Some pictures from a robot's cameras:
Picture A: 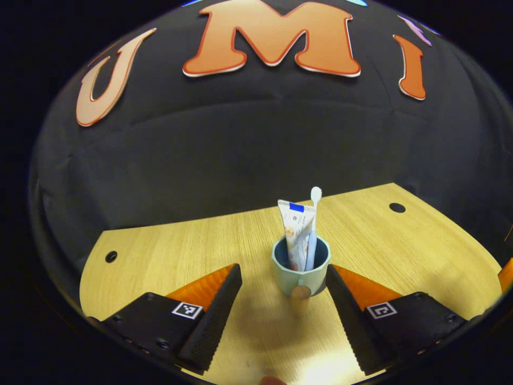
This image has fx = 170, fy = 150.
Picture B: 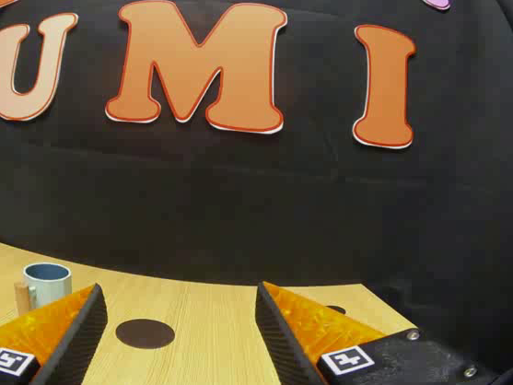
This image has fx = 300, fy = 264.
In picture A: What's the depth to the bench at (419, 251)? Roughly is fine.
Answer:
About 20 cm.
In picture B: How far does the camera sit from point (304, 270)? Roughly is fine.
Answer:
I'd say 66 cm.
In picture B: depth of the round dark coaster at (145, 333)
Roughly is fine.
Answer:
That's 41 cm.
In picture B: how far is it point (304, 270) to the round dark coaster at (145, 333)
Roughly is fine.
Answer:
Around 38 cm.
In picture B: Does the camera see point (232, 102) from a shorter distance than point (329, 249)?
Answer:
yes
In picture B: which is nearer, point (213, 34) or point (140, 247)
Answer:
point (213, 34)
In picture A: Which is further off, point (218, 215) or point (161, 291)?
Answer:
Point (218, 215) is more distant.
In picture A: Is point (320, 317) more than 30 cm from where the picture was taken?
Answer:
no
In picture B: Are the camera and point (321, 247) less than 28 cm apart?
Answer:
no
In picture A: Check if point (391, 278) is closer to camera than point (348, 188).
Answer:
yes
